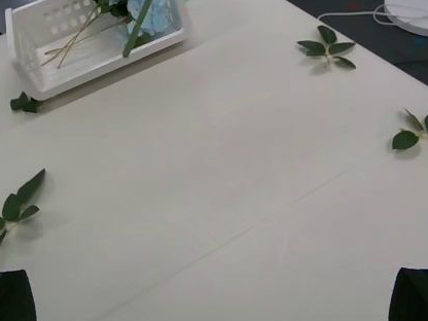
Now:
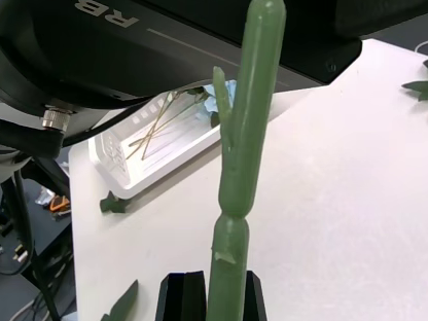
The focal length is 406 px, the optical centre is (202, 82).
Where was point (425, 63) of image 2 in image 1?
[319, 27]
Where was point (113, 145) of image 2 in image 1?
[30, 50]
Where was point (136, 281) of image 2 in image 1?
[43, 170]
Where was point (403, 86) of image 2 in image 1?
[298, 43]
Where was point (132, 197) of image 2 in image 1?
[45, 99]
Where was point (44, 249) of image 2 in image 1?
out of view
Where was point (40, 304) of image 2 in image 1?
out of view
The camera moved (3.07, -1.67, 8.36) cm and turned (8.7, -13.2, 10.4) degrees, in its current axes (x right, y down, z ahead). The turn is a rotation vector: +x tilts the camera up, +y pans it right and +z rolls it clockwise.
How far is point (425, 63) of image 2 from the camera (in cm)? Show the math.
Same point in image 1: (319, 27)
Lens distortion: small
Without the rotation = (319, 27) rotated by (-8.7, 13.2, -10.4) degrees = (419, 56)
Disparity in y = 56 - 63 = -7 px, too small to triangulate
Estimated depth: about 68.3 cm
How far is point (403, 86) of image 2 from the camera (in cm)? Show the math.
Same point in image 1: (298, 43)
Lens distortion: small
Without the rotation = (298, 43) rotated by (-8.7, 13.2, -10.4) degrees = (399, 77)
Disparity in y = 77 - 86 = -9 px, too small to triangulate
Estimated depth: about 66.0 cm
